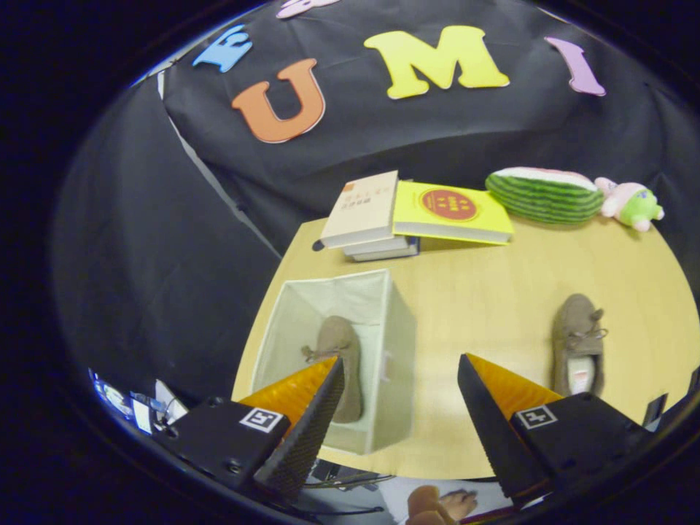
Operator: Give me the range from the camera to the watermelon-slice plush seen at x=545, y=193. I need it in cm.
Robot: The depth is 36.0 centimeters.
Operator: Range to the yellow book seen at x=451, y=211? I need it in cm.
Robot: Depth: 48.3 centimeters.
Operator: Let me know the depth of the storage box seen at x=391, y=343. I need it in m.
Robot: 0.280 meters, roughly.
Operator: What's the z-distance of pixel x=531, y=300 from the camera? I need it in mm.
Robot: It's roughly 343 millimeters from the lens.
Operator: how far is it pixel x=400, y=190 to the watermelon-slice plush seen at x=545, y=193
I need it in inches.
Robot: The distance is about 13.4 inches.
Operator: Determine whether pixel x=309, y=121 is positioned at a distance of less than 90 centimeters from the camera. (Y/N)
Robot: Y.
